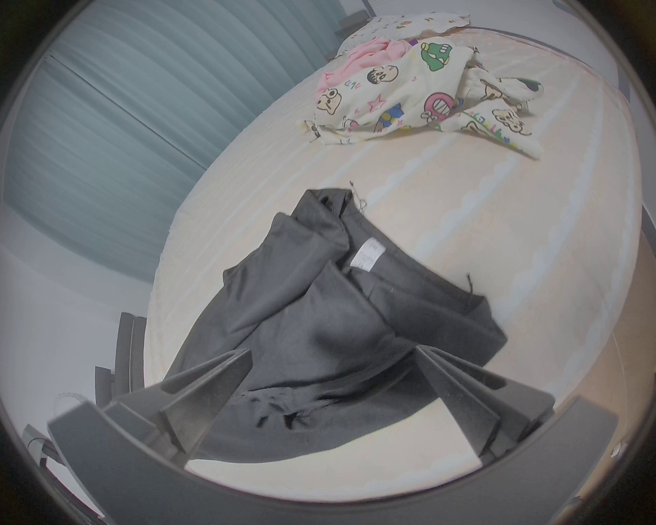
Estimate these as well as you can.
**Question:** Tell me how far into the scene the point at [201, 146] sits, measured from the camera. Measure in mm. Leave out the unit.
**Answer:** 1030

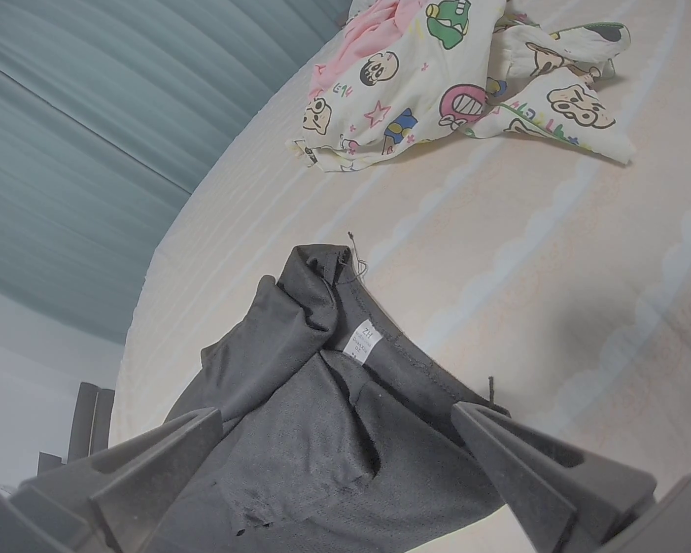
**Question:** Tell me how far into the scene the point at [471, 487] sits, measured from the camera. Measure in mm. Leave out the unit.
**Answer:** 86

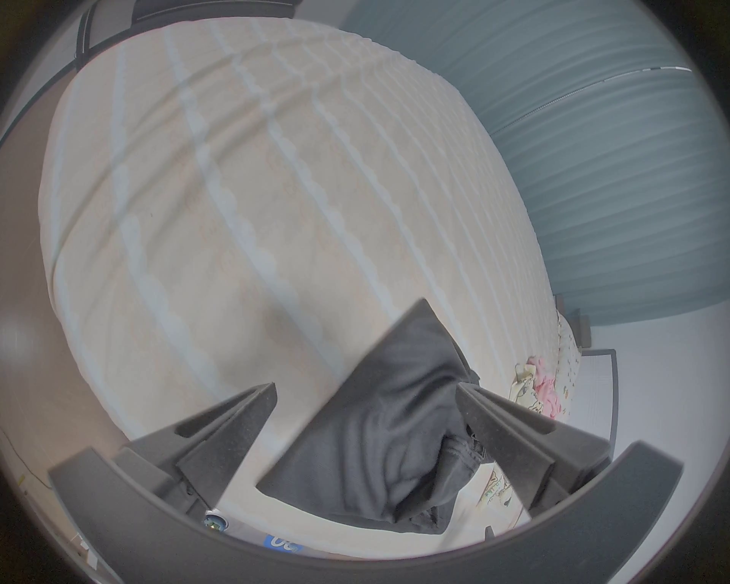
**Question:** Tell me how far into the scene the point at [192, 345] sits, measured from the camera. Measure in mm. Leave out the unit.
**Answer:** 98

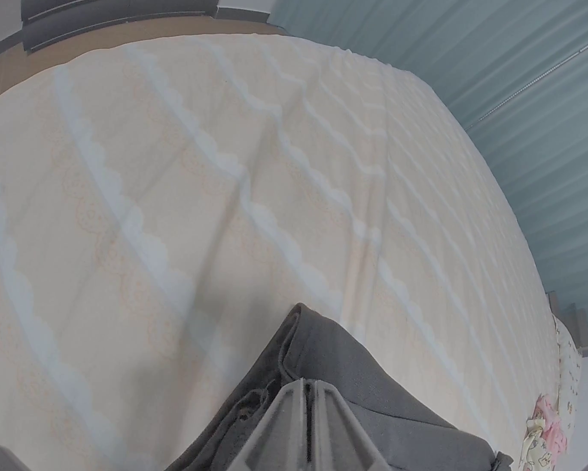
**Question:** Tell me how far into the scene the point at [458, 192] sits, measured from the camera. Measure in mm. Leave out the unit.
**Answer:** 378

